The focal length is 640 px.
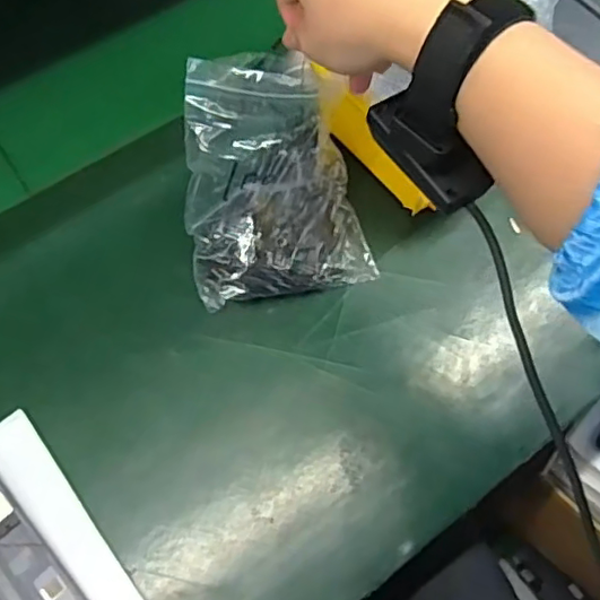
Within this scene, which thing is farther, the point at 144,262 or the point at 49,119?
the point at 49,119

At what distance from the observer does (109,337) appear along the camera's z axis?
0.47 meters

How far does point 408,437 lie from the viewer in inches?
17.60

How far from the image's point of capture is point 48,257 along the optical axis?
48.7cm

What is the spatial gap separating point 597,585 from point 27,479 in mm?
761

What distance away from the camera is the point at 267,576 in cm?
40.0

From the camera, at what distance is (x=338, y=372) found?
46.6 centimetres

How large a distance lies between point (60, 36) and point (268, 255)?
50.5 cm

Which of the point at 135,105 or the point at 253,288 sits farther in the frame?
the point at 135,105

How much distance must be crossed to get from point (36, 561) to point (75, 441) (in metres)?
0.08

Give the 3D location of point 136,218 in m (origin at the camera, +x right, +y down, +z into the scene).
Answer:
(-0.128, -0.064, 0.499)

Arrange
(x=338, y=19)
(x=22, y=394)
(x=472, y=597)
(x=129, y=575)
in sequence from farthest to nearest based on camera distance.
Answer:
(x=472, y=597)
(x=22, y=394)
(x=129, y=575)
(x=338, y=19)

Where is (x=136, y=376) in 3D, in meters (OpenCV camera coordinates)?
(-0.119, 0.056, 0.466)

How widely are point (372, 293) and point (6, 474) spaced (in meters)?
0.29

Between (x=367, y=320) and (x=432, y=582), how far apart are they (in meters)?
0.25

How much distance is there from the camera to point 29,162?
0.54 meters

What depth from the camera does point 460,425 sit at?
0.45 meters

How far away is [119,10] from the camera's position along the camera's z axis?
0.80 metres

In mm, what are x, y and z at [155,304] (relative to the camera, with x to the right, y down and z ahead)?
(-109, 3, 482)

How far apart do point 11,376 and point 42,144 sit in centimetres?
21.4

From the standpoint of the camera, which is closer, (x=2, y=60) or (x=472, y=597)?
(x=472, y=597)

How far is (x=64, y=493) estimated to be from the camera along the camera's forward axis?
423 millimetres

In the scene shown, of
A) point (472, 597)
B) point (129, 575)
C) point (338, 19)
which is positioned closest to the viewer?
point (338, 19)
